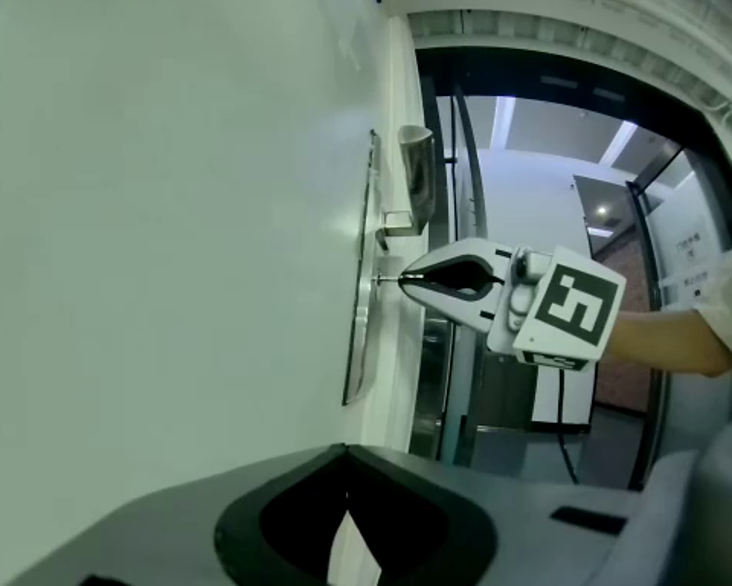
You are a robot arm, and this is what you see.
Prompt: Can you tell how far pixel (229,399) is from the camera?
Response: 3.3 in

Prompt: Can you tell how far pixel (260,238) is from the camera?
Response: 4.1 in

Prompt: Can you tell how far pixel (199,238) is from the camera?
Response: 2.9 in

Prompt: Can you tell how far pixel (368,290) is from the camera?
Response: 9.2 in

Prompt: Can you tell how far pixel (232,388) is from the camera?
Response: 3.4 in

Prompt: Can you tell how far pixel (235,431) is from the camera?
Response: 3.3 in

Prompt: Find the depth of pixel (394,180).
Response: 13.7 in

